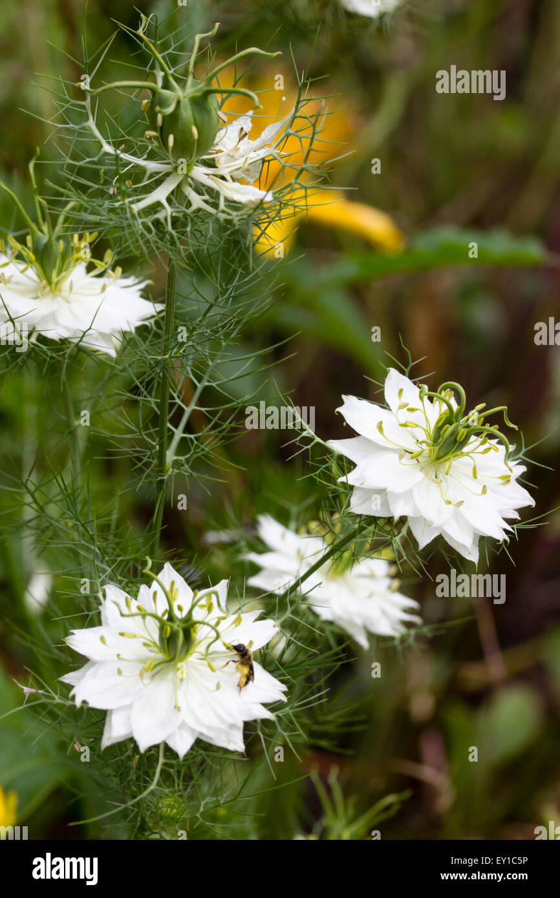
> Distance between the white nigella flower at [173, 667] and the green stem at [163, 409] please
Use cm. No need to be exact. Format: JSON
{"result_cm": 5}
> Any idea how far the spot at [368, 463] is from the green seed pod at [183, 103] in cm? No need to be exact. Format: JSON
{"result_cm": 7}
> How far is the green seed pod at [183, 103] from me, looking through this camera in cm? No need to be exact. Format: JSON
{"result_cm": 21}
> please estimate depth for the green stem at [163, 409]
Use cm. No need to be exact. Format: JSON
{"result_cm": 23}
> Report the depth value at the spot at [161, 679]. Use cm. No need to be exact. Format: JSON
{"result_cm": 22}
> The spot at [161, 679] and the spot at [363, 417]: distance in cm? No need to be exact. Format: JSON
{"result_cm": 6}
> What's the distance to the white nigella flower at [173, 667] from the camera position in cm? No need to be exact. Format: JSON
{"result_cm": 22}
